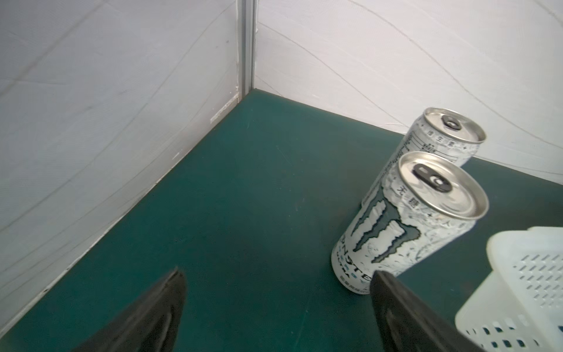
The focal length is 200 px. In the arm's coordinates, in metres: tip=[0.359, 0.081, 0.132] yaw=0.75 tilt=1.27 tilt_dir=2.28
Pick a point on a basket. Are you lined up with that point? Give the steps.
Basket: at (509, 317)
Going straight down, the gripper lands at: (263, 330)
Offset right in the picture ~ 0.161 m
Offset up in the picture ~ -0.004 m
Picture right, in the arm's axes = (cos(yaw), sin(yaw)) = (cos(0.75), sin(0.75)) = (0.732, 0.682)
Picture up, in the arm's axes = (-sin(yaw), cos(yaw)) = (-0.682, 0.732)
Move = offset right * picture right + offset up * picture up = 0.161 * (0.732, 0.682) + (-0.004) * (-0.682, 0.732) = (0.121, 0.107) m
Goal = tip + move = (0.359, 0.081) + (0.121, 0.107) = (0.480, 0.188) m
Distance to move = sqrt(0.121**2 + 0.107**2) = 0.162 m
Lined up (within 0.02 m)? 0.162 >= 0.02, so no
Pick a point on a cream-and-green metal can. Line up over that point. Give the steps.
Cream-and-green metal can: at (429, 202)
Going straight down, the gripper lands at: (263, 330)
Offset right in the picture ~ 0.086 m
Offset up in the picture ~ 0.036 m
Picture right, in the arm's axes = (cos(yaw), sin(yaw)) = (cos(0.75), sin(0.75)) = (0.732, 0.682)
Picture up, in the arm's axes = (-sin(yaw), cos(yaw)) = (-0.682, 0.732)
Move = offset right * picture right + offset up * picture up = 0.086 * (0.732, 0.682) + 0.036 * (-0.682, 0.732) = (0.038, 0.085) m
Goal = tip + move = (0.359, 0.081) + (0.038, 0.085) = (0.397, 0.166) m
Distance to move = sqrt(0.038**2 + 0.085**2) = 0.093 m
Lined up before moving (within 0.02 m)? 0.093 >= 0.02, so no
